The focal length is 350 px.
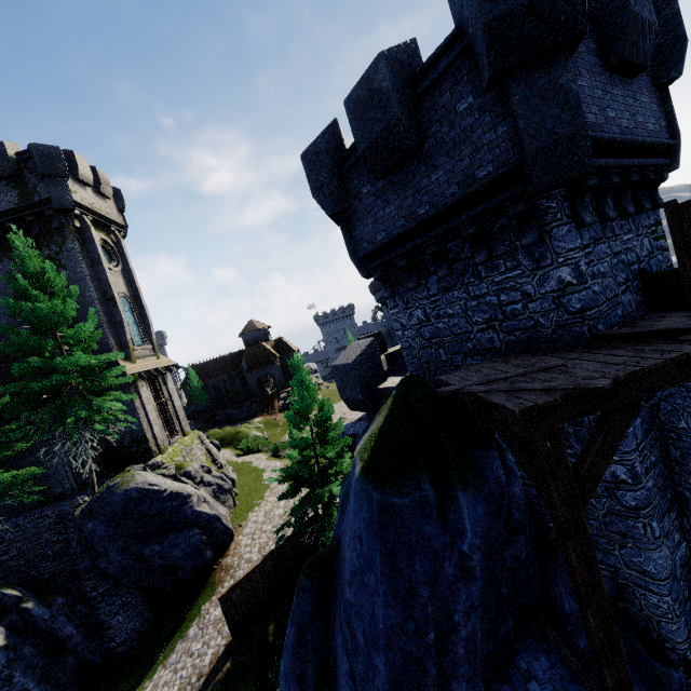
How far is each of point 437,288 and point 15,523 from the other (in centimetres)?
2492

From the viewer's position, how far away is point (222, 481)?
23.5m

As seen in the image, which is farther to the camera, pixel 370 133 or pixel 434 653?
pixel 370 133

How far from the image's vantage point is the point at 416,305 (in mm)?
8977

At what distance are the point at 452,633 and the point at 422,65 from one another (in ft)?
32.6

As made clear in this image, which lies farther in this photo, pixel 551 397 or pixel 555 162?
pixel 555 162

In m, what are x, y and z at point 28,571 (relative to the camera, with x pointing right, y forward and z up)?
(-16.84, 18.36, -12.02)

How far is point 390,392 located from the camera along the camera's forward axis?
10539 millimetres

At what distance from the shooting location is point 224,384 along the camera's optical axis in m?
63.5

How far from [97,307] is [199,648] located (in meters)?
19.3

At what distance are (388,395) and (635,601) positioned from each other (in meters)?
6.77

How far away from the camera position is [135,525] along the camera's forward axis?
17.1 metres

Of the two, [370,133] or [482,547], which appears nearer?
[482,547]

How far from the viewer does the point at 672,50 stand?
7449 mm

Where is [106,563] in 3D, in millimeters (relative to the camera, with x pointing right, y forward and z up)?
(-11659, 16844, -10606)

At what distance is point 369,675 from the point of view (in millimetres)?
6508

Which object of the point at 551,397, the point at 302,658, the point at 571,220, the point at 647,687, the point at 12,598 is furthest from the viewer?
the point at 12,598

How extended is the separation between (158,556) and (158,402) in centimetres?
1023

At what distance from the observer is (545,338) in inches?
258

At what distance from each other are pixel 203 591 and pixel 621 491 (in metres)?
20.0

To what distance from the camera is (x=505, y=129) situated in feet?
18.4

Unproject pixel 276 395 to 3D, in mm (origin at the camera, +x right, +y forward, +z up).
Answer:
(-11584, 58375, -8483)

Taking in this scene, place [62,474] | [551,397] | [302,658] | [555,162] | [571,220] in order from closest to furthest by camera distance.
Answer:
1. [551,397]
2. [555,162]
3. [571,220]
4. [302,658]
5. [62,474]
